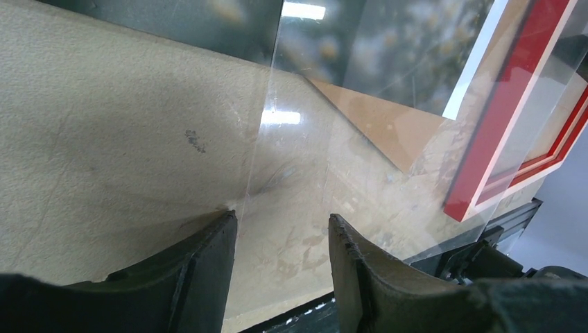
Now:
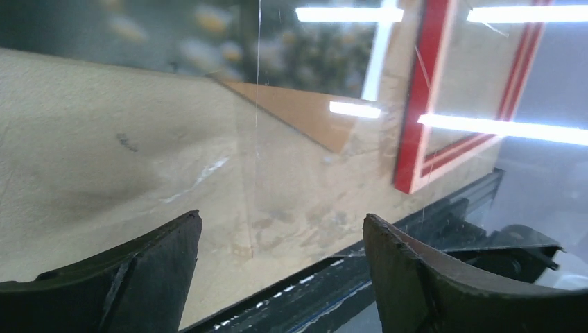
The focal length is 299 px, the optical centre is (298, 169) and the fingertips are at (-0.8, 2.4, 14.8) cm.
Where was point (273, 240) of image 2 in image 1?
[319, 258]
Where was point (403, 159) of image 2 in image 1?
[462, 182]
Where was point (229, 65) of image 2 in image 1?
[323, 63]
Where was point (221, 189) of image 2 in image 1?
[282, 201]
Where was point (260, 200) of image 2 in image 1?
[316, 215]
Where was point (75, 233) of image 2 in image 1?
[123, 239]
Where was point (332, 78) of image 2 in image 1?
[420, 90]
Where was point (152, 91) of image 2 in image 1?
[235, 83]
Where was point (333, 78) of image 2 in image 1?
[421, 90]
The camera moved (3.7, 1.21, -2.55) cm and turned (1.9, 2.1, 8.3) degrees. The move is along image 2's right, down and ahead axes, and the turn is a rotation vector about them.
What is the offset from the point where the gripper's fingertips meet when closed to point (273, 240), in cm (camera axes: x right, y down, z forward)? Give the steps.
Match in image 1: (319, 258)
Lens distortion: small
With the camera's turn undone = (319, 258) rotated by (-1.9, -2.1, -8.3) degrees = (322, 265)
Shift in x = 322 - 273 = 49 px
Pixels from centre = 322 - 298 = 24 px
Depth = (focal length * move right - pixels from centre * move ahead) / shift = (299 * 3.7 - 24 * (-2.55)) / 49 = (1106.3 - (-61.2)) / 49 = 1167.5 / 49 = 23.8 cm
Right of the camera = (x - centre x) * depth / focal length = (273 - 298) * 23.8 / 299 = -2.0 cm
Down from the camera = (y - centre y) * depth / focal length = (240 - 169) * 23.8 / 299 = 5.7 cm
From the fingertips = (right, down, depth) - fingertips = (-2.0, 5.7, 23.8) - (-0.8, 2.4, 14.8) = (-1.2, 3.3, 9.0) cm
Between the fingers? no
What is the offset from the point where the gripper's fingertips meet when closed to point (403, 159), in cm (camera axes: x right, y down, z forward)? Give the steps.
Match in image 1: (462, 182)
Lens distortion: small
With the camera's turn undone = (462, 182) rotated by (-1.9, -2.1, -8.3) degrees = (449, 169)
Shift in x = 449 - 403 = 46 px
Pixels from centre = 449 - 298 = 151 px
Depth = (focal length * move right - pixels from centre * move ahead) / shift = (299 * 3.7 - 151 * (-2.55)) / 46 = (1106.3 - (-385.05)) / 46 = 1491.35 / 46 = 32.4 cm
Right of the camera = (x - centre x) * depth / focal length = (403 - 298) * 32.4 / 299 = 11.4 cm
Down from the camera = (y - centre y) * depth / focal length = (159 - 169) * 32.4 / 299 = -1.1 cm
From the fingertips = (right, down, depth) - fingertips = (11.4, -1.1, 32.4) - (-0.8, 2.4, 14.8) = (12.2, -3.5, 17.6) cm
Between the fingers? no
